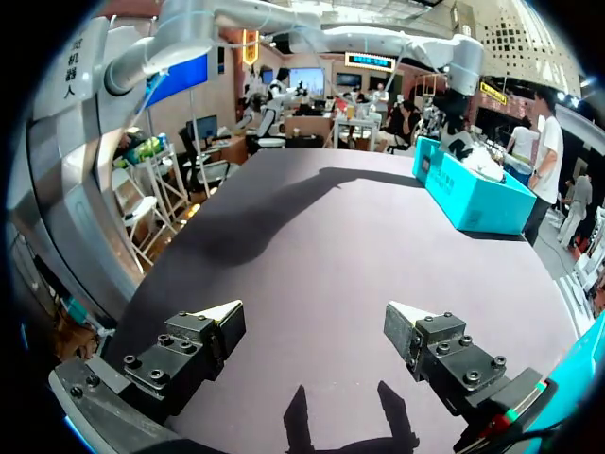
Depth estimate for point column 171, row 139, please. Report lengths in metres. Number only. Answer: 2.27
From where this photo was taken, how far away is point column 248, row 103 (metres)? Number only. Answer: 3.53
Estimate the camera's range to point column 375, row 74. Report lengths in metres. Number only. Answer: 4.65
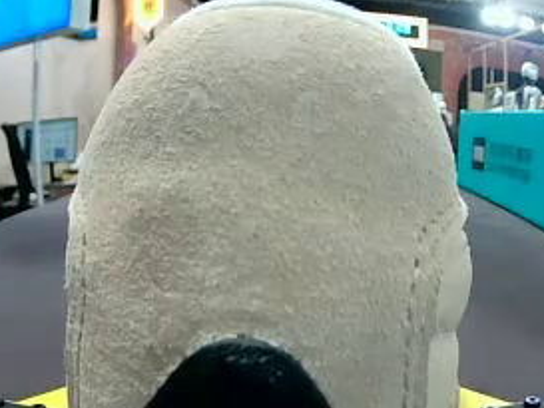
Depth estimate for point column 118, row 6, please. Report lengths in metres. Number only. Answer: 4.76
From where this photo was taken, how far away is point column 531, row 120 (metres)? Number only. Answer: 0.45
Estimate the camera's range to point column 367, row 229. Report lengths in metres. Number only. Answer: 0.06
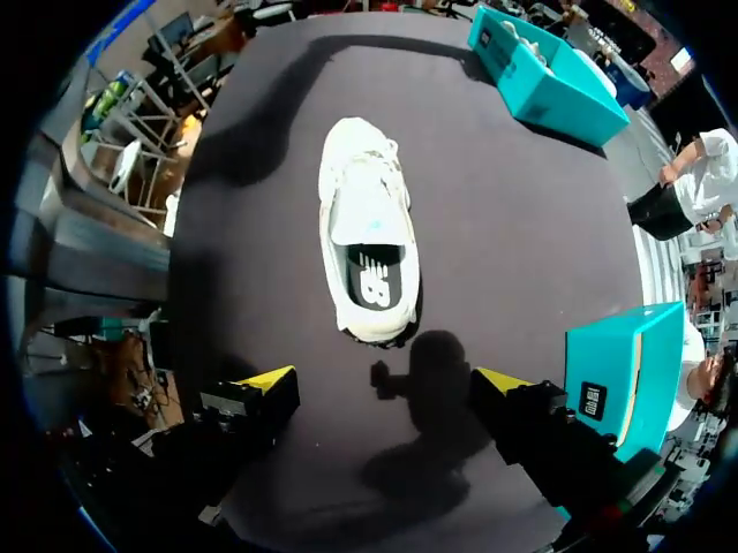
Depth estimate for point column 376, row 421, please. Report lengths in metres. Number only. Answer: 0.28
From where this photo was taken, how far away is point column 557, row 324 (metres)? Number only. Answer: 0.31
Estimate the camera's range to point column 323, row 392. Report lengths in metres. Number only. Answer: 0.28
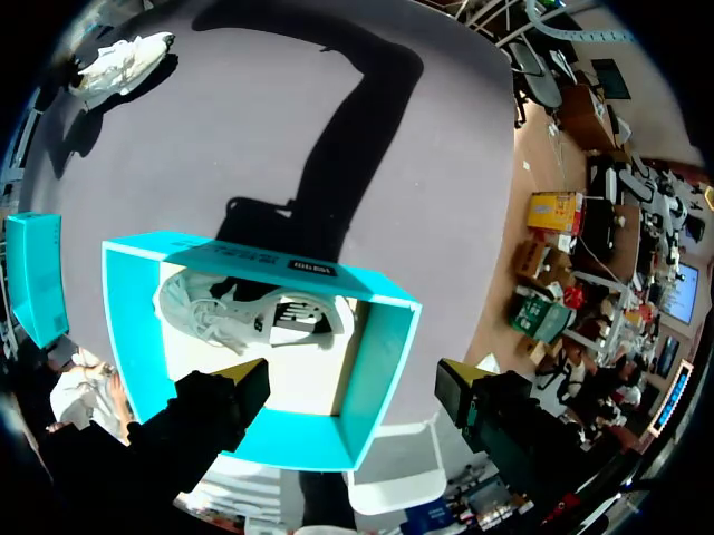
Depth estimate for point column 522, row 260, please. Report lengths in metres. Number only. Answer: 1.29
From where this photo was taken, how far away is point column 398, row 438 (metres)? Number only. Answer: 1.03
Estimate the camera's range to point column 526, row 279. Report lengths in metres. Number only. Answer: 1.32
